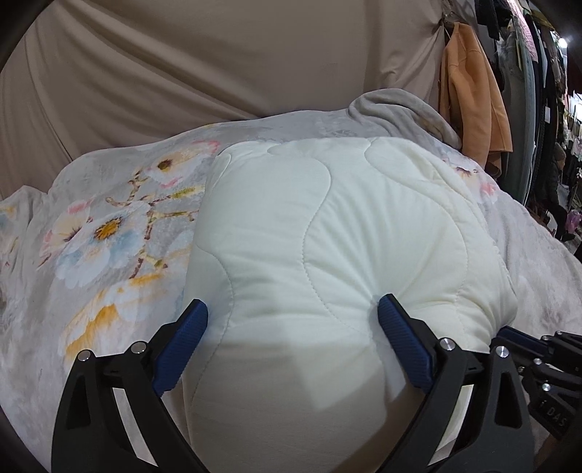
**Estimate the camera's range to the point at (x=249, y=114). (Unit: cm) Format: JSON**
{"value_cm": 54.9}

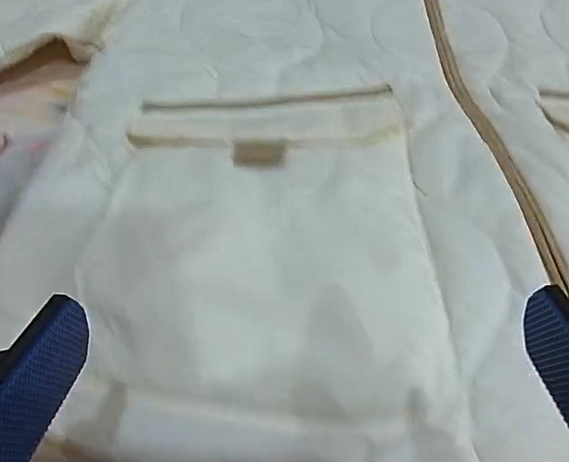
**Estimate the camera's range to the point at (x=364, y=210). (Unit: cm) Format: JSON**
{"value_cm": 22.8}

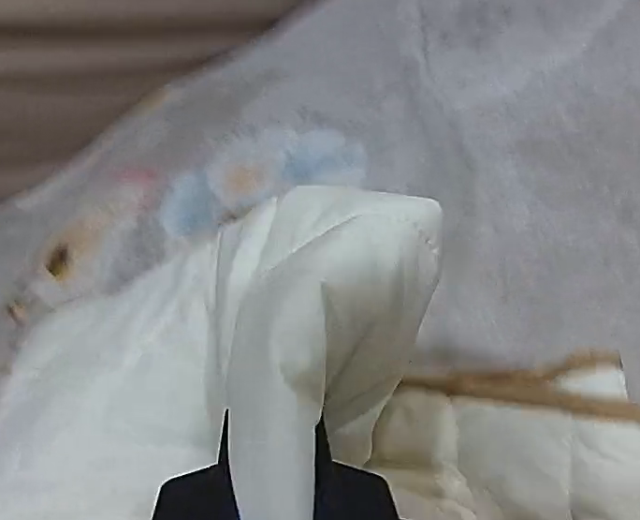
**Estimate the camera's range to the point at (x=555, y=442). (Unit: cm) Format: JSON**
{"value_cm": 12.1}

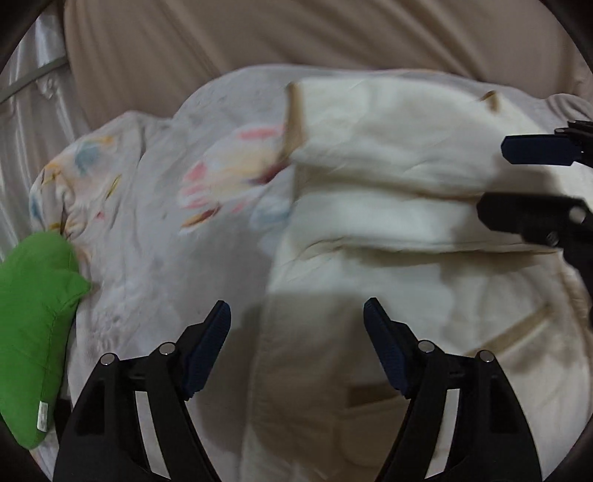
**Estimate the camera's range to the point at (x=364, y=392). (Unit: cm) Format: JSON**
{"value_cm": 10.3}

